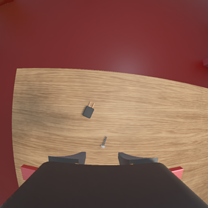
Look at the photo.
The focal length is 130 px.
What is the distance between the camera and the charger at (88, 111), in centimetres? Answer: 38.6 centimetres.
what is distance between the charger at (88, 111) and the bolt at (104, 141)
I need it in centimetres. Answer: 11.2 centimetres.
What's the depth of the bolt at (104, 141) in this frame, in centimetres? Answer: 39.8 centimetres.
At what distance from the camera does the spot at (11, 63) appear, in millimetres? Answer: 1216 millimetres.
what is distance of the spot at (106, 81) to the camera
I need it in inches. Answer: 16.2 inches.
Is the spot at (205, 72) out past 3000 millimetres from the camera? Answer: No.
